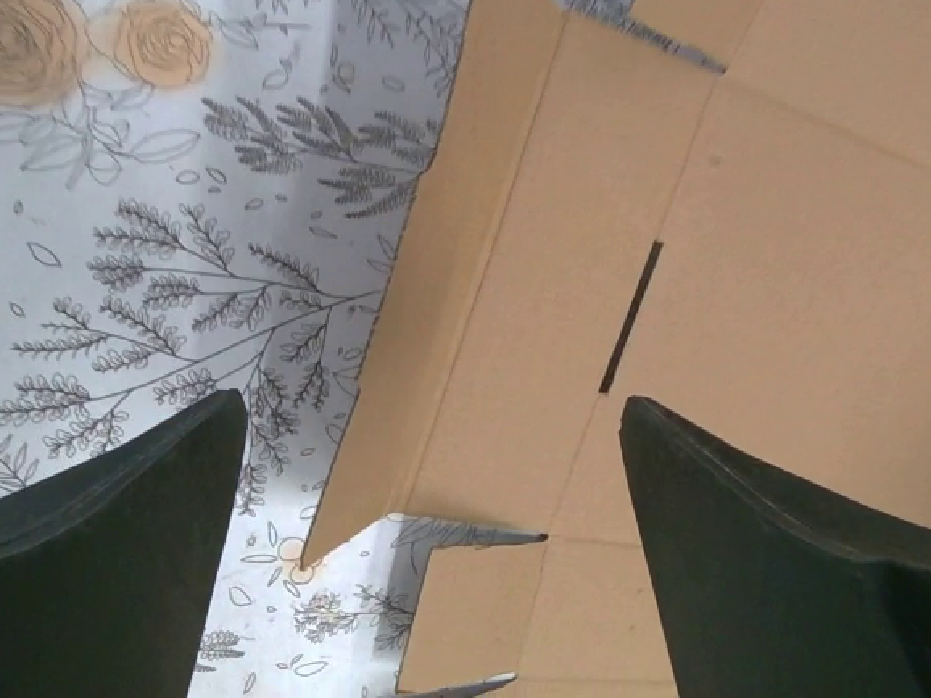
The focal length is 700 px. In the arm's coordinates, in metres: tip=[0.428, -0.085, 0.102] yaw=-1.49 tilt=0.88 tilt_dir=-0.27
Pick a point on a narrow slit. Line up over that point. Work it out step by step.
Narrow slit: pixel (649, 270)
Going straight down, the gripper lands at: (330, 357)
Error right in the image ≈ 0.120 m
Error up in the image ≈ 0.030 m
Image right, in the arm's axes = (cos(yaw), sin(yaw)) = (cos(-1.49), sin(-1.49)) = (0.081, -0.997)
Image up, in the arm's axes = (-sin(yaw), cos(yaw)) = (0.997, 0.081)
Move = error right × image right + error up × image up = 0.120 × (0.081, -0.997) + 0.030 × (0.997, 0.081) = (0.040, -0.117) m
Goal = tip + move = (0.428, -0.085) + (0.040, -0.117) = (0.468, -0.202) m
Length of the move = √(0.040² + (-0.117)²) = 0.124 m
Already lined up (within 0.02 m)? 0.124 ≥ 0.02, so no
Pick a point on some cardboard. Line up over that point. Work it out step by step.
Cardboard: pixel (796, 242)
Going straight down, the gripper lands at: (330, 357)
Error right in the image ≈ 0.184 m
Error up in the image ≈ 0.042 m
Image right, in the arm's axes = (cos(yaw), sin(yaw)) = (cos(-1.49), sin(-1.49)) = (0.081, -0.997)
Image up, in the arm's axes = (-sin(yaw), cos(yaw)) = (0.997, 0.081)
Move = error right × image right + error up × image up = 0.184 × (0.081, -0.997) + 0.042 × (0.997, 0.081) = (0.057, -0.180) m
Goal = tip + move = (0.428, -0.085) + (0.057, -0.180) = (0.485, -0.265) m
Length of the move = √(0.057² + (-0.180)²) = 0.189 m
Already lined up (within 0.02 m)? 0.189 ≥ 0.02, so no
